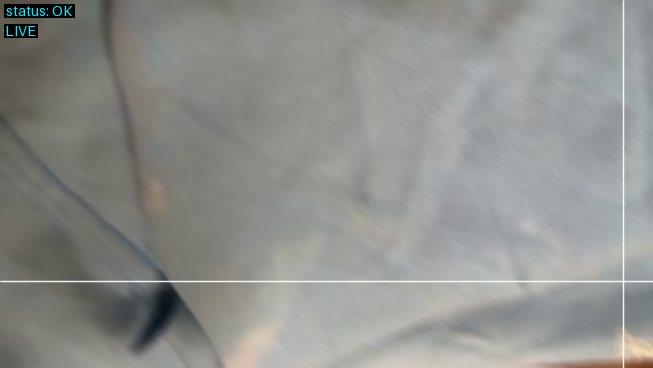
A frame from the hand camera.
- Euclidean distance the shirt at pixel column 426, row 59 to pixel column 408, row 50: 0.2 in.
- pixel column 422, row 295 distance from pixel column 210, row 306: 2.2 in.
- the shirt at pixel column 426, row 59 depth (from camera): 6.6 in.
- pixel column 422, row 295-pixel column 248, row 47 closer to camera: Pixel column 248, row 47.
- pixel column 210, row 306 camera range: 7.4 in.
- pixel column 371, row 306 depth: 7.6 in.
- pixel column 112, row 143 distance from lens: 6.7 in.
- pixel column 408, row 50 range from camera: 6.6 in.
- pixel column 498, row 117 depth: 7.0 in.
